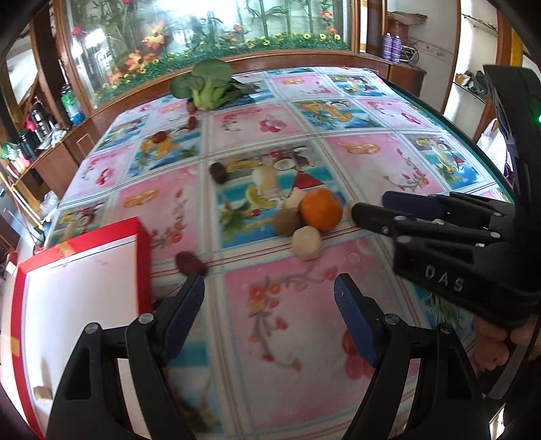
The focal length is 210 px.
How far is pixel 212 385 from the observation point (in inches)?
4.20

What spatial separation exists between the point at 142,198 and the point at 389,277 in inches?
10.75

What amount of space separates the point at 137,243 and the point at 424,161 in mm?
353

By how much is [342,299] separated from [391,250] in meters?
0.09

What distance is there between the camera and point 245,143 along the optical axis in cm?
26.2

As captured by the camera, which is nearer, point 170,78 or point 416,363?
point 416,363

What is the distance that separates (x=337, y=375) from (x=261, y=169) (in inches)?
8.18

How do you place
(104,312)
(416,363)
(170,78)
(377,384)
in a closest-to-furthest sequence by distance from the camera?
(377,384) → (416,363) → (104,312) → (170,78)

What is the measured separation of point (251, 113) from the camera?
12.59 inches

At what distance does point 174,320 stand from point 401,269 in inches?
4.04

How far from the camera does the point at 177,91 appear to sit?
0.32 metres

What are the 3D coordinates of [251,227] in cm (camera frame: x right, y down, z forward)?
(-1.5, 0.4, 18.3)

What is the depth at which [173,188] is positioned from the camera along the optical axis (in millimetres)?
223

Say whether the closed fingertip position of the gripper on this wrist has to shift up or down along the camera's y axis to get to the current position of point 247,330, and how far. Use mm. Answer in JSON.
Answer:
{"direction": "down", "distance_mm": 40}

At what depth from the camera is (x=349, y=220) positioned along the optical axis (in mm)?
177

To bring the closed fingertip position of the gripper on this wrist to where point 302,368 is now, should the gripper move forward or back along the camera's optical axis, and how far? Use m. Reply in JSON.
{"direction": "back", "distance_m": 0.019}

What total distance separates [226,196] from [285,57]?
118.6cm

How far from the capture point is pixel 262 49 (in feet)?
2.97

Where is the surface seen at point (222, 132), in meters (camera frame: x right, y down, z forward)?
(-0.069, -0.137, 0.288)

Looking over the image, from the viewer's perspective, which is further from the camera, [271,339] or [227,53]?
[227,53]

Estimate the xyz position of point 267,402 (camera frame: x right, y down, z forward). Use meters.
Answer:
(0.000, 0.116, 0.098)

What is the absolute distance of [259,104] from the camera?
13.49 inches

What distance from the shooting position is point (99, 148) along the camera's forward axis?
32.8cm

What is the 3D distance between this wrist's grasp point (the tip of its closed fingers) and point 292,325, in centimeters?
3.9

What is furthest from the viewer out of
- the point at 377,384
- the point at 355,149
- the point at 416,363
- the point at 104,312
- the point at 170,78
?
the point at 170,78

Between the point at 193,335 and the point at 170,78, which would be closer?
the point at 193,335

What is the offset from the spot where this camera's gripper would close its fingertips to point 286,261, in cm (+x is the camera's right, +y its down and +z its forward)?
(1.5, -0.5, 2.9)
